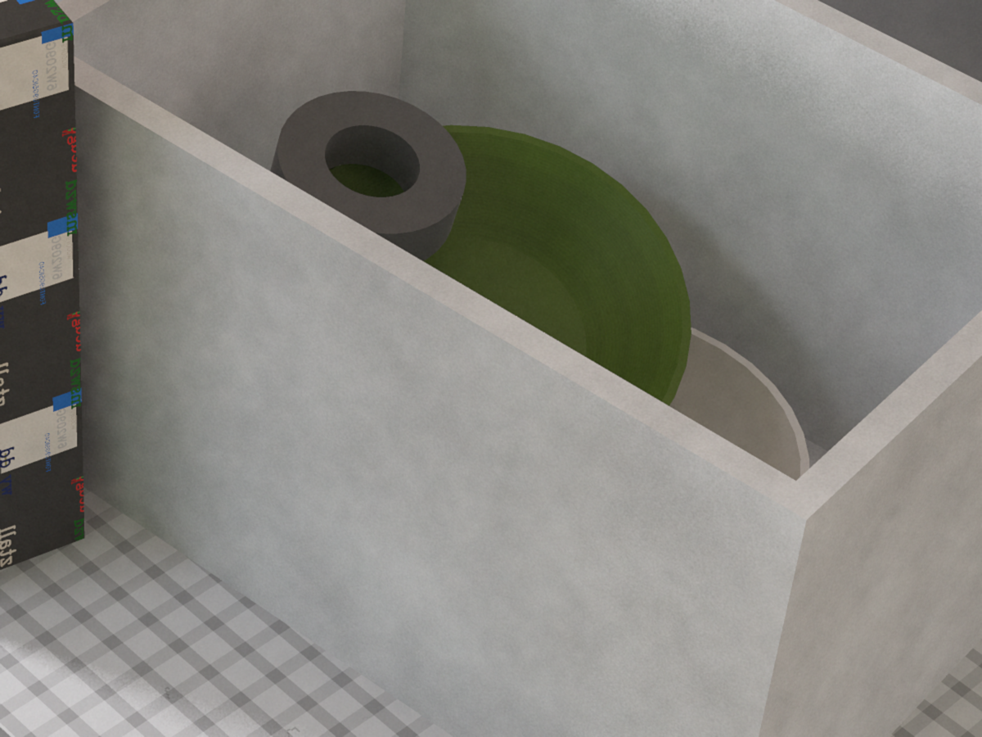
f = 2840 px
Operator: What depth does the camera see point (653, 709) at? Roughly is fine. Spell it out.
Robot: Eighty-two centimetres.
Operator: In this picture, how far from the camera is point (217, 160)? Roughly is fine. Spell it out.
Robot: Eighty-three centimetres.
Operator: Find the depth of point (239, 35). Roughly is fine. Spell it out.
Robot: Ninety-five centimetres.
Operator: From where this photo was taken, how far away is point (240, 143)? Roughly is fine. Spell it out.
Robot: Ninety-nine centimetres.
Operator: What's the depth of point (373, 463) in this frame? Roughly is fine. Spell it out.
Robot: Eighty-five centimetres.
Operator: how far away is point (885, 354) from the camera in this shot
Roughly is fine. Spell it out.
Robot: Ninety-six centimetres.
